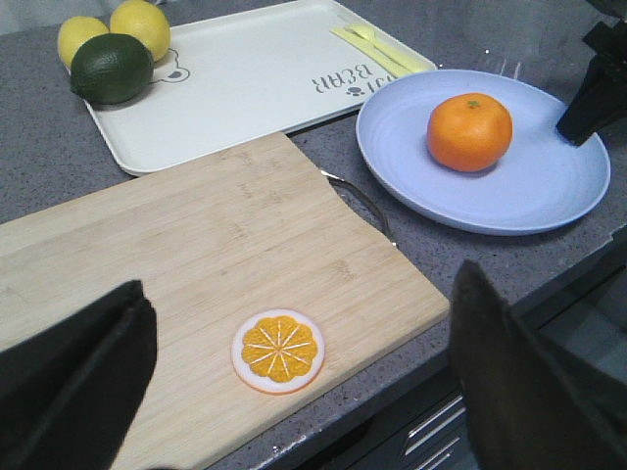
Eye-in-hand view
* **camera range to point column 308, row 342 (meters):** 0.307
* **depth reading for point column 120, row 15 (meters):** 0.534
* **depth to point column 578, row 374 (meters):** 0.075
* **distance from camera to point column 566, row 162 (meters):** 0.464
